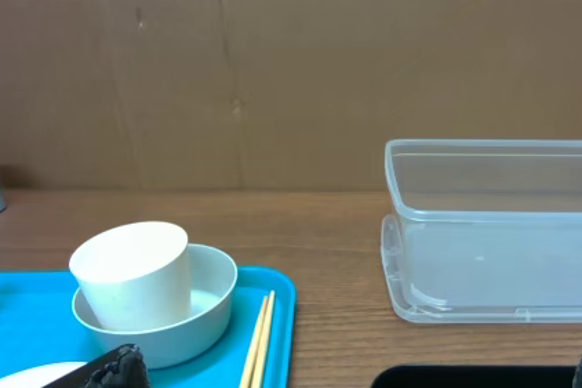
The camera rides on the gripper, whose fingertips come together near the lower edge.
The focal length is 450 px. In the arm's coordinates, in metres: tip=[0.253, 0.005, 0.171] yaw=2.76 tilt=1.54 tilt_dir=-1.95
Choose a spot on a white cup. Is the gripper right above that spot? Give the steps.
White cup: pixel (128, 264)
Spot straight below the gripper: below the image
Error right in the image ≈ -0.164 m
Error up in the image ≈ 0.191 m
Image right, in the arm's axes = (cos(yaw), sin(yaw)) = (cos(2.76), sin(2.76)) = (-0.928, 0.372)
Image up, in the arm's axes = (-sin(yaw), cos(yaw)) = (-0.372, -0.928)
Move = error right × image right + error up × image up = -0.164 × (-0.928, 0.372) + 0.191 × (-0.372, -0.928) = (0.081, -0.238) m
Goal = tip + move = (0.253, 0.005) + (0.081, -0.238) = (0.334, -0.233) m
Distance to move = √(0.081² + (-0.238)²) = 0.251 m
Lined up (within 0.02 m)? 0.251 ≥ 0.02, so no
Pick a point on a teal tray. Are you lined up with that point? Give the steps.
Teal tray: pixel (29, 336)
Spot straight below the gripper: below the image
Error right in the image ≈ -0.272 m
Error up in the image ≈ 0.205 m
Image right, in the arm's axes = (cos(yaw), sin(yaw)) = (cos(2.76), sin(2.76)) = (-0.928, 0.372)
Image up, in the arm's axes = (-sin(yaw), cos(yaw)) = (-0.372, -0.928)
Move = error right × image right + error up × image up = -0.272 × (-0.928, 0.372) + 0.205 × (-0.372, -0.928) = (0.176, -0.291) m
Goal = tip + move = (0.253, 0.005) + (0.176, -0.291) = (0.429, -0.286) m
Distance to move = √(0.176² + (-0.291)²) = 0.340 m
Lined up (within 0.02 m)? 0.340 ≥ 0.02, so no
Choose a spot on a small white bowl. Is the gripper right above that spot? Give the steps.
Small white bowl: pixel (177, 343)
Spot straight below the gripper: below the image
Error right in the image ≈ -0.133 m
Error up in the image ≈ 0.174 m
Image right, in the arm's axes = (cos(yaw), sin(yaw)) = (cos(2.76), sin(2.76)) = (-0.928, 0.372)
Image up, in the arm's axes = (-sin(yaw), cos(yaw)) = (-0.372, -0.928)
Move = error right × image right + error up × image up = -0.133 × (-0.928, 0.372) + 0.174 × (-0.372, -0.928) = (0.059, -0.211) m
Goal = tip + move = (0.253, 0.005) + (0.059, -0.211) = (0.312, -0.206) m
Distance to move = √(0.059² + (-0.211)²) = 0.219 m
Lined up (within 0.02 m)? 0.219 ≥ 0.02, so no
